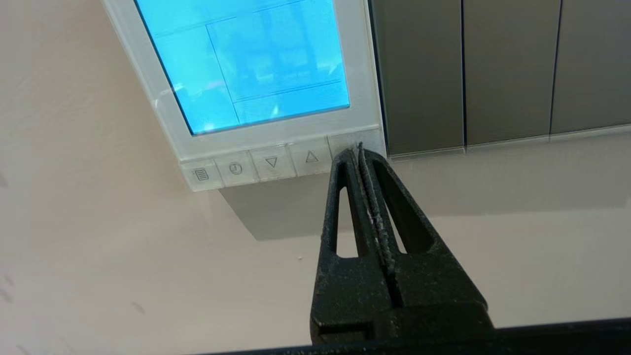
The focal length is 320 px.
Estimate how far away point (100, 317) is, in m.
0.22
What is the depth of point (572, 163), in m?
0.13
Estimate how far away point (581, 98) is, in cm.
10.5
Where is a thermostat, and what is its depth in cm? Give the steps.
Location: (255, 69)
Opposite edges: (147, 95), (375, 68)
Span in the image = √((375 - 147)² + (95 - 68)²) = 230 px
Real span ≈ 8.3 cm
Distance from the camera = focal length · real span / span in the image = 320 · 8.3 / 230 = 11.5 cm
